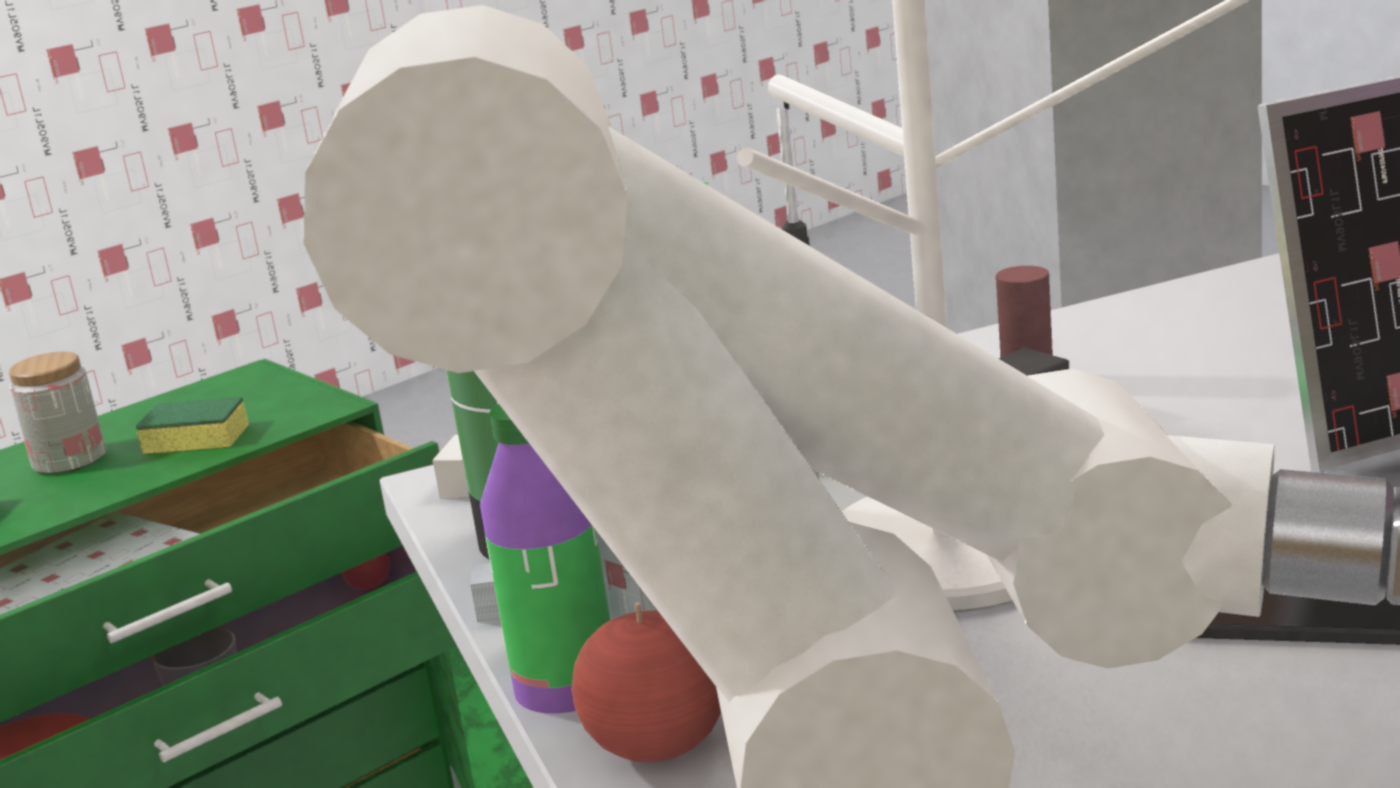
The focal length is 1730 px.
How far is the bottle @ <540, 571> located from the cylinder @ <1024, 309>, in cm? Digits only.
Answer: 46.1
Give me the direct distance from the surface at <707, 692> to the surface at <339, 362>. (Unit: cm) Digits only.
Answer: 324.2
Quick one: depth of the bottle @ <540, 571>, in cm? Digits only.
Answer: 84.0
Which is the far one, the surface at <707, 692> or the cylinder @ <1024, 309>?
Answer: cylinder @ <1024, 309>
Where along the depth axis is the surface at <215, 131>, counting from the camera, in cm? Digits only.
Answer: 361.7
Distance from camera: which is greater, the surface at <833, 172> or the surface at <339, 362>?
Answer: surface at <833, 172>
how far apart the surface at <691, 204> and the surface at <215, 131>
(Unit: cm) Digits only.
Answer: 327.0
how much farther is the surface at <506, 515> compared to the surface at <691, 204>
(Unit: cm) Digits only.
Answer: 28.7
